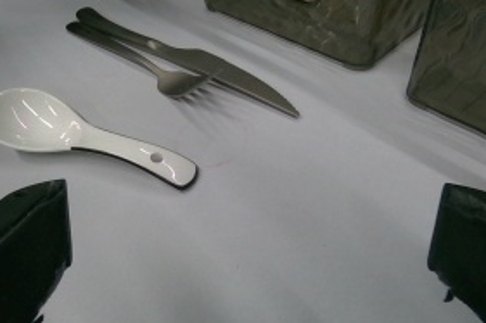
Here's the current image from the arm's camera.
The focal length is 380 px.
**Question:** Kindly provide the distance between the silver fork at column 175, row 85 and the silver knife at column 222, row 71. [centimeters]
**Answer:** 3.1 cm

